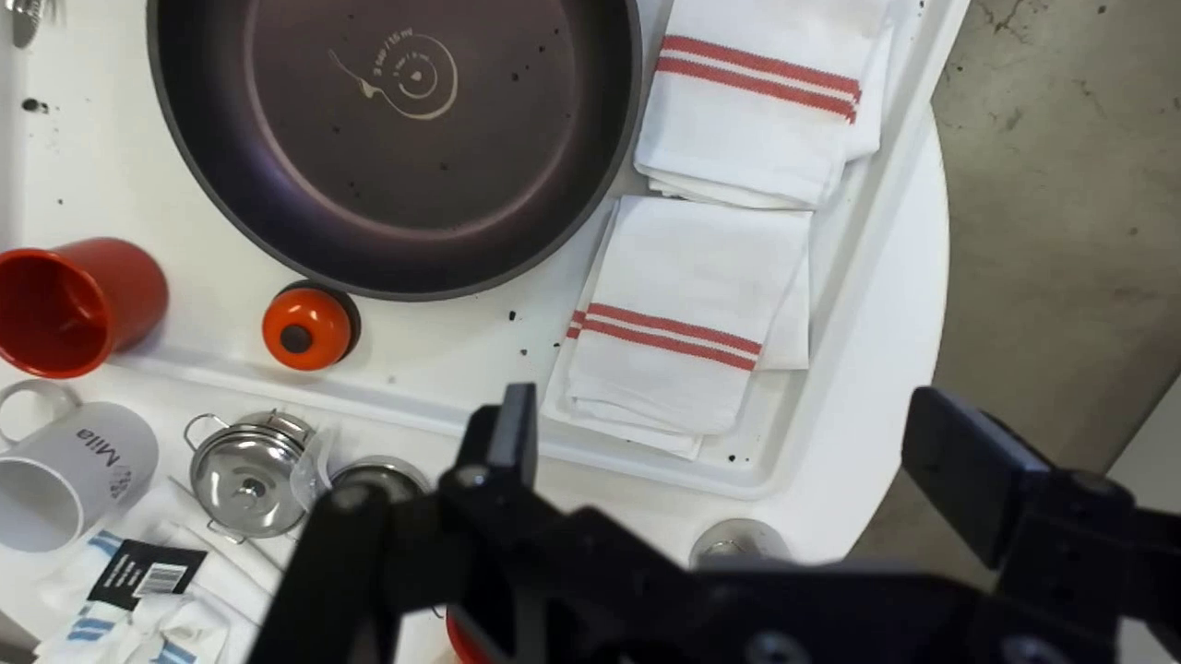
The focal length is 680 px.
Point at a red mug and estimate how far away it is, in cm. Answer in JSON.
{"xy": [115, 294], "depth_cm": 47.3}
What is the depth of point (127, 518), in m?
0.576
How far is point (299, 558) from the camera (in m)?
0.096
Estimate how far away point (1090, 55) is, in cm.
121.2
